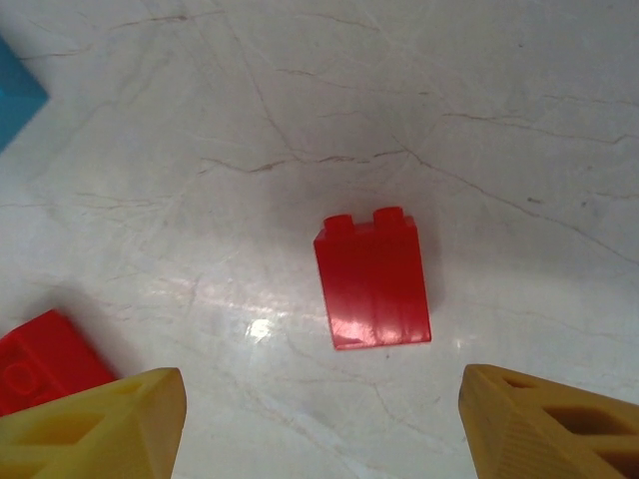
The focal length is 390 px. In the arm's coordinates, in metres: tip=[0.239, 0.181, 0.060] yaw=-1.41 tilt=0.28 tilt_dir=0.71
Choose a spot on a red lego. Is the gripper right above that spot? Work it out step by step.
Red lego: pixel (369, 261)
Where the gripper would land: (336, 325)
Error right in the image ~ 0.010 m
Error up in the image ~ 0.023 m
Image right, in the arm's axes = (cos(yaw), sin(yaw)) = (cos(-1.41), sin(-1.41)) = (0.160, -0.987)
Image up, in the arm's axes = (-sin(yaw), cos(yaw)) = (0.987, 0.160)
Move = error right * image right + error up * image up = 0.010 * (0.160, -0.987) + 0.023 * (0.987, 0.160) = (0.024, -0.006) m
Target = tip + move = (0.239, 0.181) + (0.024, -0.006) = (0.263, 0.175) m
Distance to move = sqrt(0.024**2 + (-0.006)**2) = 0.025 m
Lined up (within 0.02 m)? 0.025 >= 0.02, so no
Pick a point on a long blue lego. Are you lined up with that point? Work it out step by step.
Long blue lego: pixel (23, 97)
Where the gripper would land: (336, 325)
Error right in the image ~ -0.104 m
Error up in the image ~ 0.075 m
Image right, in the arm's axes = (cos(yaw), sin(yaw)) = (cos(-1.41), sin(-1.41)) = (0.160, -0.987)
Image up, in the arm's axes = (-sin(yaw), cos(yaw)) = (0.987, 0.160)
Move = error right * image right + error up * image up = -0.104 * (0.160, -0.987) + 0.075 * (0.987, 0.160) = (0.057, 0.115) m
Target = tip + move = (0.239, 0.181) + (0.057, 0.115) = (0.296, 0.296) m
Distance to move = sqrt(0.057**2 + 0.115**2) = 0.128 m
Lined up (within 0.02 m)? 0.128 >= 0.02, so no
